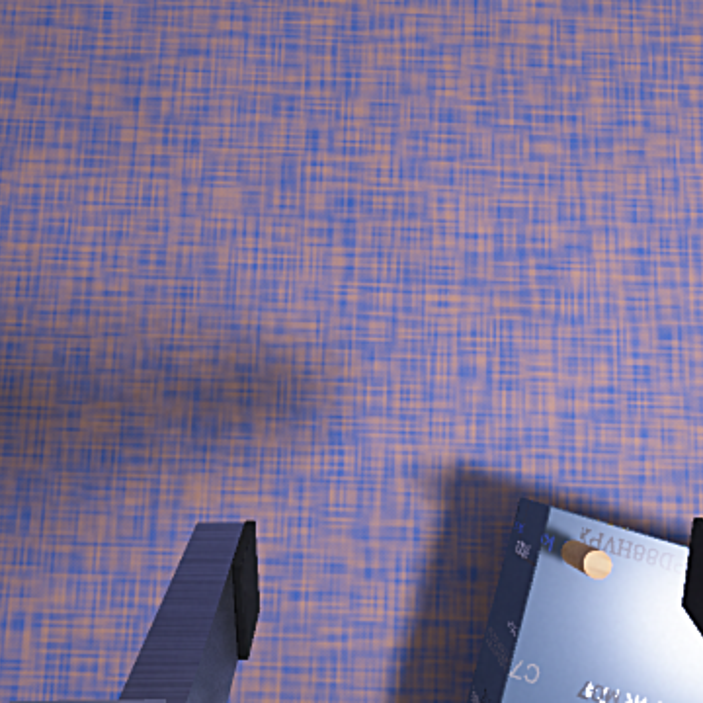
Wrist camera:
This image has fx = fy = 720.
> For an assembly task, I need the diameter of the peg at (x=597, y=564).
0.8 cm
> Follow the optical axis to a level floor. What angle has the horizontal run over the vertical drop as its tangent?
8°
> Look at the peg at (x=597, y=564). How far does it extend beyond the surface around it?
2.5 cm
